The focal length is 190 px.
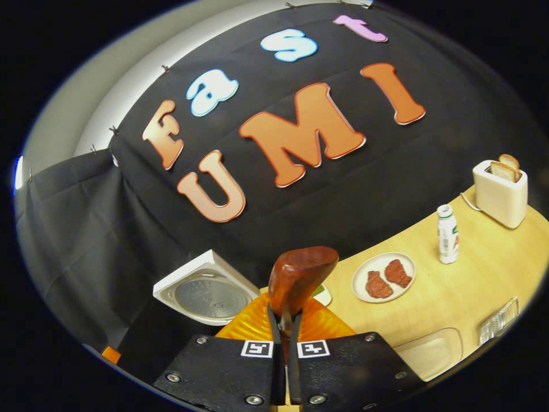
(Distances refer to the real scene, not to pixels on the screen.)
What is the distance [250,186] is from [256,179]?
43mm

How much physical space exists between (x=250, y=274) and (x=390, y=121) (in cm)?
108.5

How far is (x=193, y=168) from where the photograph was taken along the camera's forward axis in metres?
0.744

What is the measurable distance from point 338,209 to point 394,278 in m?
0.367

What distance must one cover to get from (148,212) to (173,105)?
675 millimetres

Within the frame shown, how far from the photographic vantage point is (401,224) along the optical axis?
63.9 cm

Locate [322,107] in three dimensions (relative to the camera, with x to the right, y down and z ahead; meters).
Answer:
(0.166, -0.396, 0.539)

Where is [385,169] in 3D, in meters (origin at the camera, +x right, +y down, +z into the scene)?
(0.411, -0.160, 0.578)

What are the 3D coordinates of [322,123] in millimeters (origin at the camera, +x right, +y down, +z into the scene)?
(164, -329, 565)

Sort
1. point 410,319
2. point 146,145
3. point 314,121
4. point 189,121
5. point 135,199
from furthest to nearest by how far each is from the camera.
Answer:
point 135,199 → point 146,145 → point 189,121 → point 314,121 → point 410,319

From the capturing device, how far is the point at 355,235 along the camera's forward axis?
707mm

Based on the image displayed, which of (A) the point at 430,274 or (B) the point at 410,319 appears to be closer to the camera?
(B) the point at 410,319

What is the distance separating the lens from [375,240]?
69.4 cm

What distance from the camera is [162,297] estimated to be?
32.9 cm

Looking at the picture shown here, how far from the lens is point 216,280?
346mm

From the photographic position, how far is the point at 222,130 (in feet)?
2.131

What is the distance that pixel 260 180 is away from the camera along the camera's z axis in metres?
0.704

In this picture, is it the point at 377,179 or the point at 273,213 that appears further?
the point at 273,213

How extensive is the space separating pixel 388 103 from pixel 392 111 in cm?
3.8

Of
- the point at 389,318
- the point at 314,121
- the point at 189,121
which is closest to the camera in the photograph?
the point at 389,318

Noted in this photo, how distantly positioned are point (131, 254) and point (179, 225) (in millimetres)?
337

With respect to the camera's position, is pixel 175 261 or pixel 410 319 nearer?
pixel 410 319

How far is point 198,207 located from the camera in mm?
830
